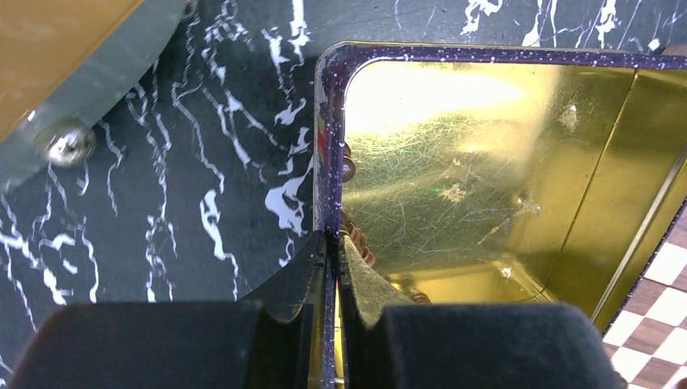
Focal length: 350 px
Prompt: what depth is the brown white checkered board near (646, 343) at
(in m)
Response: 0.269 m

